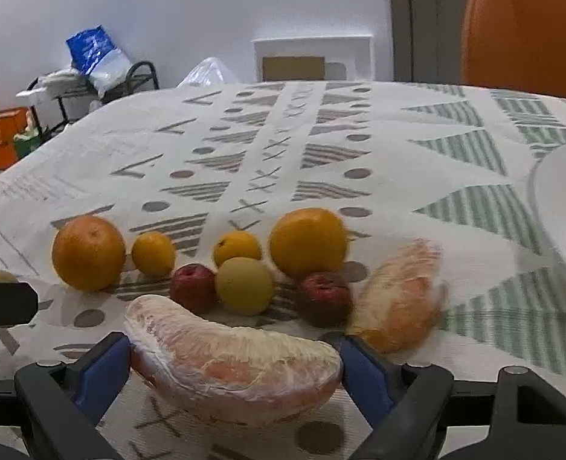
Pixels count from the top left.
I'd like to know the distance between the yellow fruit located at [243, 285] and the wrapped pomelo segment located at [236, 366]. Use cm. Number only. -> 9
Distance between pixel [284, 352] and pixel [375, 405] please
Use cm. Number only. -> 3
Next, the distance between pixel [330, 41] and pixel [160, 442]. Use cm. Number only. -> 162
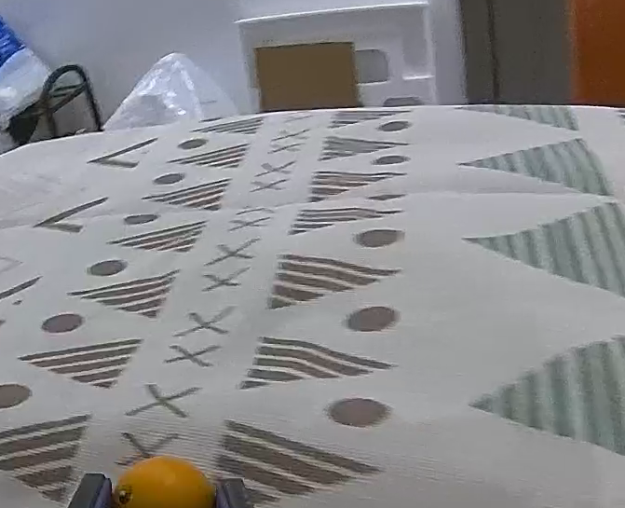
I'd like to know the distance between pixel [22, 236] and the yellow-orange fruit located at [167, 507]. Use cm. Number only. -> 28
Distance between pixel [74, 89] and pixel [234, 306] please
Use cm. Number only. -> 169
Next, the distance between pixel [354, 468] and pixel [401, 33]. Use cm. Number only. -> 149
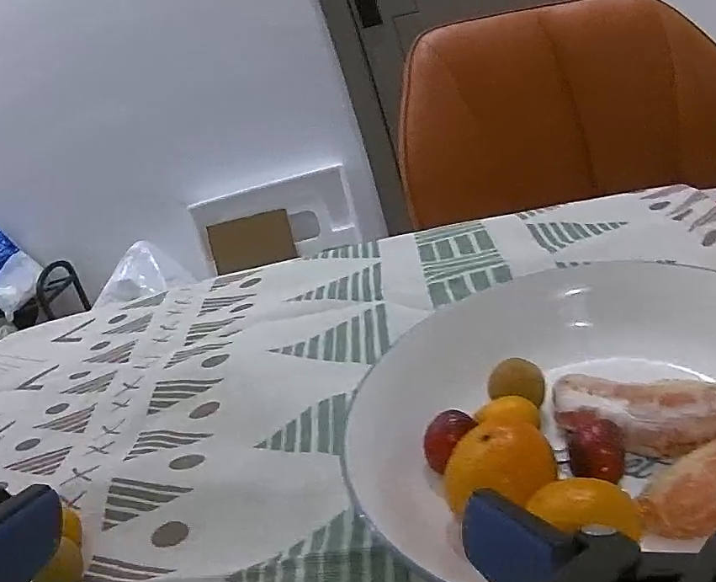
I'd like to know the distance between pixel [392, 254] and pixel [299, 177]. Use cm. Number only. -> 126
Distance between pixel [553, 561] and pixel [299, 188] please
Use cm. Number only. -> 167
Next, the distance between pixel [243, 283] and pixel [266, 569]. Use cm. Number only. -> 32
